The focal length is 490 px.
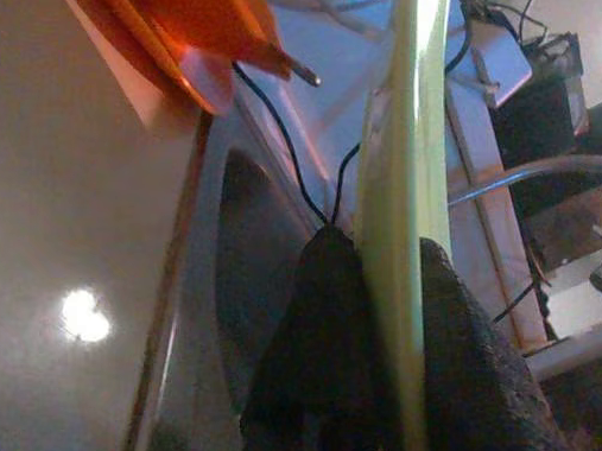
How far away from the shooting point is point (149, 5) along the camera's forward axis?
0.266 meters

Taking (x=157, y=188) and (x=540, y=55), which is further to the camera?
(x=540, y=55)

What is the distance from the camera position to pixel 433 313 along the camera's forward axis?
0.217ft

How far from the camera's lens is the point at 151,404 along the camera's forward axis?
0.156 m

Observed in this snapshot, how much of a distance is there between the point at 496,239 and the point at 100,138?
1.828ft

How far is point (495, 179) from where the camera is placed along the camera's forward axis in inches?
21.04

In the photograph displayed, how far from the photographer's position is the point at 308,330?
0.065m

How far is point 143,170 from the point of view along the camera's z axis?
0.215 metres

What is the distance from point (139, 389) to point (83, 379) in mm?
23

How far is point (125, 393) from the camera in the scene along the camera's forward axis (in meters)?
0.148

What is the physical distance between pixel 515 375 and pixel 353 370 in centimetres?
2.1

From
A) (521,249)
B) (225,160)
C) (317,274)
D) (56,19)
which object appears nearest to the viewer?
(317,274)

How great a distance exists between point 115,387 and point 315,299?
4.00 inches

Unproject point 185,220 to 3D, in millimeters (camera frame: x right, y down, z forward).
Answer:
(-54, -2, 235)

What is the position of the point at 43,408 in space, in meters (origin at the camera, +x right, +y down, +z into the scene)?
(-0.061, 0.044, 0.119)

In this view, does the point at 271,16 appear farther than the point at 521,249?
No

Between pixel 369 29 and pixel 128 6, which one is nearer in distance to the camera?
pixel 128 6

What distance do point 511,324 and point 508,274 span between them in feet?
0.328

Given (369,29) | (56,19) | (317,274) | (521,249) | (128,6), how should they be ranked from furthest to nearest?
(521,249) → (369,29) → (128,6) → (56,19) → (317,274)

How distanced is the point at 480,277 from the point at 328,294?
0.678 metres

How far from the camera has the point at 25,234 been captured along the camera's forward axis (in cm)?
13.5

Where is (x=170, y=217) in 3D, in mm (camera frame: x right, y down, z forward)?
(-58, -3, 221)

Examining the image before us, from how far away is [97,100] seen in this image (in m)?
0.202
